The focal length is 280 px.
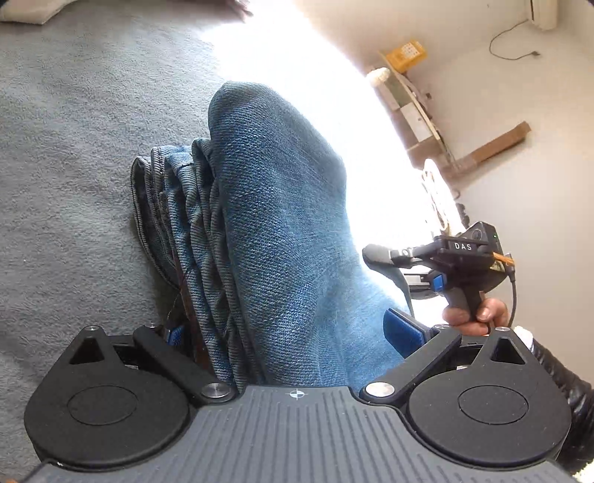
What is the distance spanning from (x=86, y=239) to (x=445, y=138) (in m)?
2.13

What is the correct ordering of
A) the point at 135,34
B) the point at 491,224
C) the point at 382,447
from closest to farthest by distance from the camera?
the point at 382,447, the point at 135,34, the point at 491,224

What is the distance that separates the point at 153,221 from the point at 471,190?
2.02m

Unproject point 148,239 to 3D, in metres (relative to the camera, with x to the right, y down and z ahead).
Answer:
(-0.077, -0.003, 0.127)

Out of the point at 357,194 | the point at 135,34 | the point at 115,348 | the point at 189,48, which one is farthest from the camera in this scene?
the point at 357,194

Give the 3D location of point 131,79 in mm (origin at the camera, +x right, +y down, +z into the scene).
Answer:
(-123, -122, 150)

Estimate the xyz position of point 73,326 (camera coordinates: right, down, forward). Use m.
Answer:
(-0.097, 0.036, 0.087)

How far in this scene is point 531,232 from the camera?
4.521 ft

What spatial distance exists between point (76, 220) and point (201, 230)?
2.68 inches

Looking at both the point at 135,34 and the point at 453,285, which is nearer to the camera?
the point at 135,34

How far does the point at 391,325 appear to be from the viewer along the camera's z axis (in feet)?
0.40

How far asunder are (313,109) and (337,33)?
1562 mm

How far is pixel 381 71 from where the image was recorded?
1159 millimetres

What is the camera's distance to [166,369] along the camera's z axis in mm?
70

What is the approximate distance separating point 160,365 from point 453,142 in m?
2.13

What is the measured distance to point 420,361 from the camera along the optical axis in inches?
2.91

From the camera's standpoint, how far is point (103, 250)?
110mm

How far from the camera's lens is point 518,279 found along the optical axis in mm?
1428

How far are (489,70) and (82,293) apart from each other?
252.3cm

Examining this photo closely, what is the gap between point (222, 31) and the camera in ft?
0.92

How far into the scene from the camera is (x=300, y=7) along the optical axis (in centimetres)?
119.9

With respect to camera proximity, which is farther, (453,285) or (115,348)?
(453,285)
